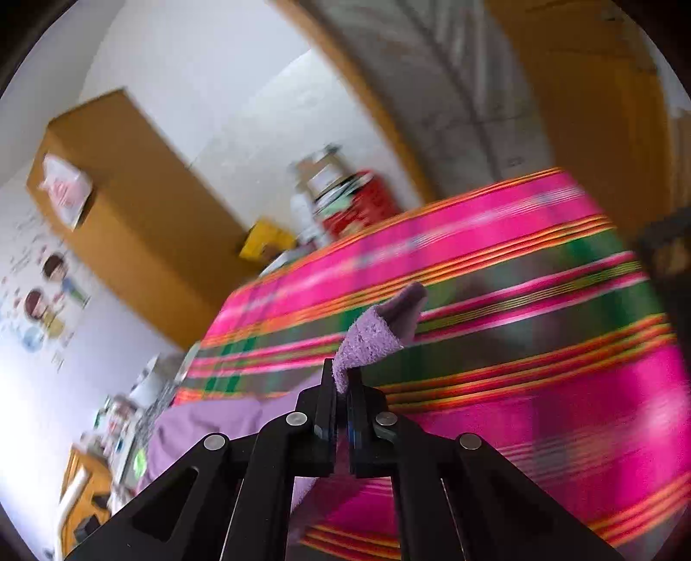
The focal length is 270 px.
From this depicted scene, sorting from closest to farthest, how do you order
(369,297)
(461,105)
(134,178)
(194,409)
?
(369,297), (194,409), (134,178), (461,105)

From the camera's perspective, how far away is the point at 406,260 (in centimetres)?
32.3

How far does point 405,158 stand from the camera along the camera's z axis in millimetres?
1074

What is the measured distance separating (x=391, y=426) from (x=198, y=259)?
4.403ft

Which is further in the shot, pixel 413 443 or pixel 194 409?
pixel 194 409

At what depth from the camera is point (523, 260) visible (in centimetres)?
21.4

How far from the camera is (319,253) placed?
19.09 inches

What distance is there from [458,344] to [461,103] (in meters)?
1.408

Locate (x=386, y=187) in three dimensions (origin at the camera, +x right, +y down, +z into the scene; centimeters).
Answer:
(19.1, -49.9, 114.6)

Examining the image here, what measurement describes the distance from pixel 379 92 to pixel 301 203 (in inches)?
27.42

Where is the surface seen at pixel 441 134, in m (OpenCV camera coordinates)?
(0.514, -0.864, 1.164)

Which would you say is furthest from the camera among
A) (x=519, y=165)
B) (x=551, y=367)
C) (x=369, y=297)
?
(x=519, y=165)

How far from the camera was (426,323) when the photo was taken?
24.1 cm

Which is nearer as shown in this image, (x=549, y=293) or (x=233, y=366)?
(x=549, y=293)

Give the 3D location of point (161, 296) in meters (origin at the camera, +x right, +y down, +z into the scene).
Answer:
(-0.930, 0.001, 1.119)

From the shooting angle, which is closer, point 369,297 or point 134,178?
point 369,297

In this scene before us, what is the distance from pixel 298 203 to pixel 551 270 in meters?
1.147

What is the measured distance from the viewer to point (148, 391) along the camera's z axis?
46.59 inches

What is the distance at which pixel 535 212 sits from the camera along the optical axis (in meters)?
0.237

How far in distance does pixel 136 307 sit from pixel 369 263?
1.423 metres

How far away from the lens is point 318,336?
32.5 cm

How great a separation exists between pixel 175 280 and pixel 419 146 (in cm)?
141.1

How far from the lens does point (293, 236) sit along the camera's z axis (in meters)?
1.486
